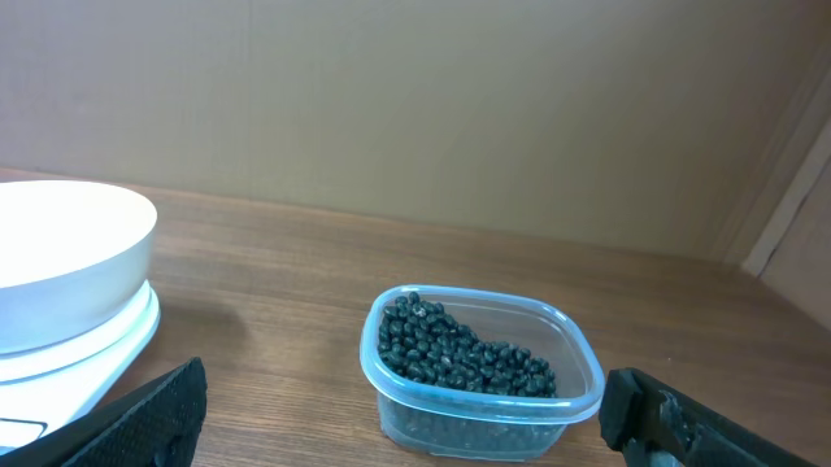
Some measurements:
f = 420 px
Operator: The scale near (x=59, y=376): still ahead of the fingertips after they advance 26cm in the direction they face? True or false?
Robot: false
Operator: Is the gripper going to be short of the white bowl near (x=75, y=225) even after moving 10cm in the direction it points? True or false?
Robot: true
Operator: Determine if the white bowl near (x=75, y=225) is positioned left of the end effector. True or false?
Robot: true
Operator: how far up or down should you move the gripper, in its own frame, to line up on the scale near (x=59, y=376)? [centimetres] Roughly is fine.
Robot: down by 13cm
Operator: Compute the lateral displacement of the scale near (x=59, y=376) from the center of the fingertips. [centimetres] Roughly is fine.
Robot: left by 23cm
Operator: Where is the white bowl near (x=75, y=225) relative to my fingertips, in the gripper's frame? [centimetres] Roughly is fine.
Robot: left by 29cm, down by 7cm, forward by 25cm
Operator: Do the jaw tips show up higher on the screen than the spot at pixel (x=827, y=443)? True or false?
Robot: true
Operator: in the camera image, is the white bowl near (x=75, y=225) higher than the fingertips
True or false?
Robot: true
